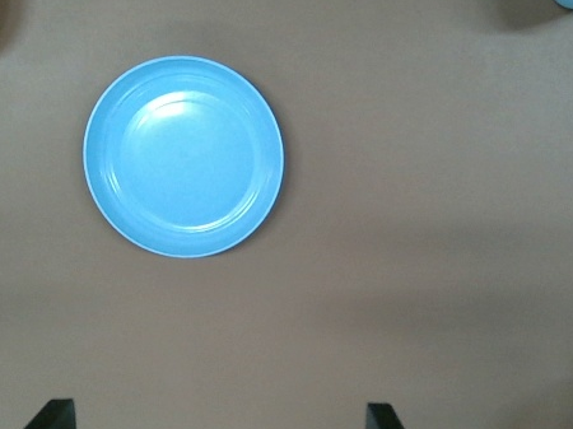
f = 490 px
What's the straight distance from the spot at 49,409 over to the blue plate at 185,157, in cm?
roughly 38.8 cm
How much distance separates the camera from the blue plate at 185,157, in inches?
roughly 19.8 in
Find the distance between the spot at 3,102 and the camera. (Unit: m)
roughly 0.491 m
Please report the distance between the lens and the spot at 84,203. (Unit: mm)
roughly 513 mm
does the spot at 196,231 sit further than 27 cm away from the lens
yes
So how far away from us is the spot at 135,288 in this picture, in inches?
roughly 21.0 in
